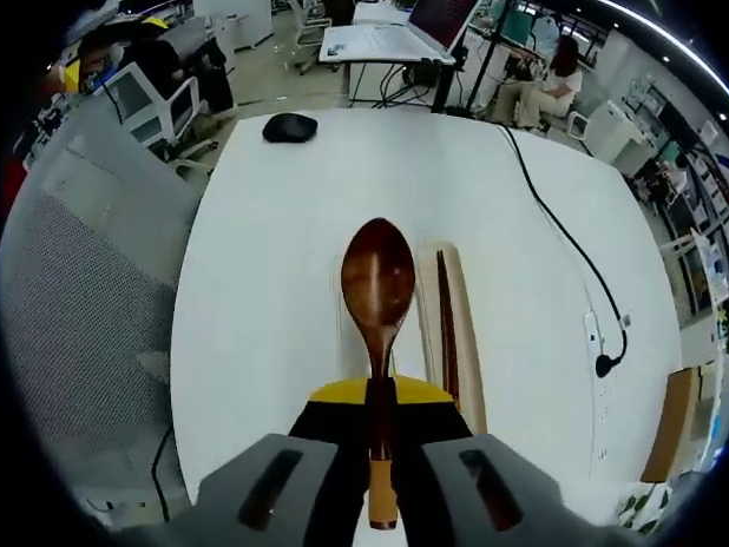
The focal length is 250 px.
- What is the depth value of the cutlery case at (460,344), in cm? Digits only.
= 24.4
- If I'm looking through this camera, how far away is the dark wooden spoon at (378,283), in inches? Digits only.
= 5.3
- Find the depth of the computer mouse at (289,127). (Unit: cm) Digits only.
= 35.5
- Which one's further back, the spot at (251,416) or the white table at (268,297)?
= white table at (268,297)
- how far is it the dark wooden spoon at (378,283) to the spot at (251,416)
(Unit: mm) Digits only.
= 210
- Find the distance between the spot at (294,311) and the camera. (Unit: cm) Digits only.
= 26.2
